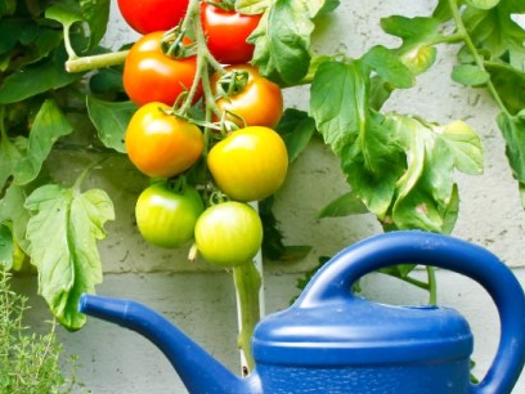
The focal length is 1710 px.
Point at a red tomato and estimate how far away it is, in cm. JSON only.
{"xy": [162, 142], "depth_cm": 145.5}
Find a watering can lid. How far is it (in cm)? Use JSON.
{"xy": [362, 335], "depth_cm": 122.1}
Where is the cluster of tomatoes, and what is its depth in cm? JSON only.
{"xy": [198, 115], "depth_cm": 151.9}
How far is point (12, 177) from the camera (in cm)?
167.3
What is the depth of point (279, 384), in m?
1.248
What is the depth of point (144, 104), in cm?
151.1
